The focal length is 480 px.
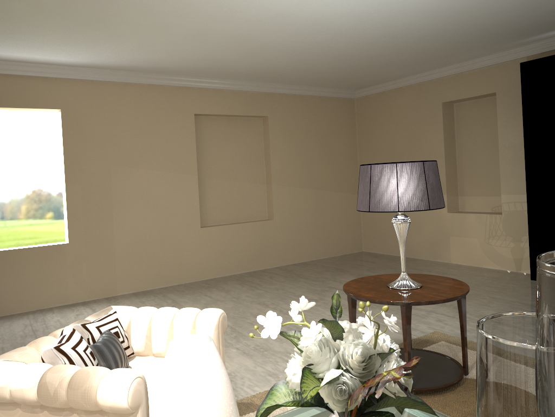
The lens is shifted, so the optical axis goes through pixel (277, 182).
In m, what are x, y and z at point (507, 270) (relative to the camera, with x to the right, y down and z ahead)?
(2.50, 0.96, 5.22)

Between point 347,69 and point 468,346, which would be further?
point 347,69

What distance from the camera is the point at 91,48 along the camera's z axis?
4225 mm

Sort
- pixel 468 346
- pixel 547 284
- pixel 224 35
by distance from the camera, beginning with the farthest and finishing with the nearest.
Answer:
1. pixel 224 35
2. pixel 468 346
3. pixel 547 284

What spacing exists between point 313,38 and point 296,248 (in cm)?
301

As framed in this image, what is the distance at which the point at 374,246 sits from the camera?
686 cm

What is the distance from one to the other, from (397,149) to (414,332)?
3.44 m

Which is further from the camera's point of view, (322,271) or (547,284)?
(322,271)

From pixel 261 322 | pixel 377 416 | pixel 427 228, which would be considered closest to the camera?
pixel 377 416

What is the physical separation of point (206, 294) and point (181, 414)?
3.73m

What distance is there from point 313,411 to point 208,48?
3.16m

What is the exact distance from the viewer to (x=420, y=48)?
15.9ft

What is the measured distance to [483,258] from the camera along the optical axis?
5.45 m

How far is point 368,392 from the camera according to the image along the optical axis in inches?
51.3

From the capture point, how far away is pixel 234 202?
238 inches

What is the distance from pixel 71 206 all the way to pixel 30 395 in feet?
11.6

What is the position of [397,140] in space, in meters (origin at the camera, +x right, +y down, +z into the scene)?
(1.60, -0.57, 6.41)

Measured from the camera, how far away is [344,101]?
6.93 m

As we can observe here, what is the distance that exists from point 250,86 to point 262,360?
379 centimetres

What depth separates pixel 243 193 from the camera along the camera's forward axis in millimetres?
6112

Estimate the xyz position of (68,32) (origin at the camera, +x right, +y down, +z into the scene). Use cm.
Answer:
(-164, -118, 377)

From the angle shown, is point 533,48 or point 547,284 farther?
point 533,48

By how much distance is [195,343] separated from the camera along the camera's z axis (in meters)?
1.43
